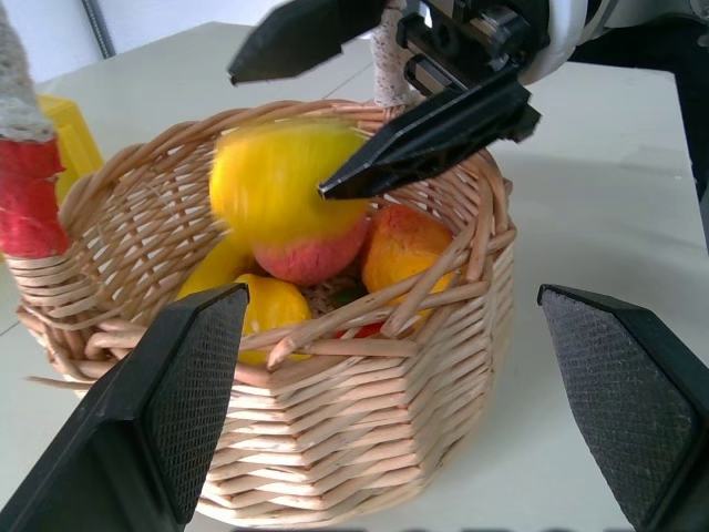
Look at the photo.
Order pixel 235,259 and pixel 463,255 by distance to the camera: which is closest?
Pixel 463,255.
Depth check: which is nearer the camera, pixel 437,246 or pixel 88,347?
Pixel 88,347.
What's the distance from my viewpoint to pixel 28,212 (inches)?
~4.4 in.
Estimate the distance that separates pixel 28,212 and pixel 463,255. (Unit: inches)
~4.8 in.
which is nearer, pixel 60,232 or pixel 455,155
Pixel 60,232.
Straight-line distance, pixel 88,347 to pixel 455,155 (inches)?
~5.1 in.
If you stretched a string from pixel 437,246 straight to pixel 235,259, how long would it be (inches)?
~4.1 in.
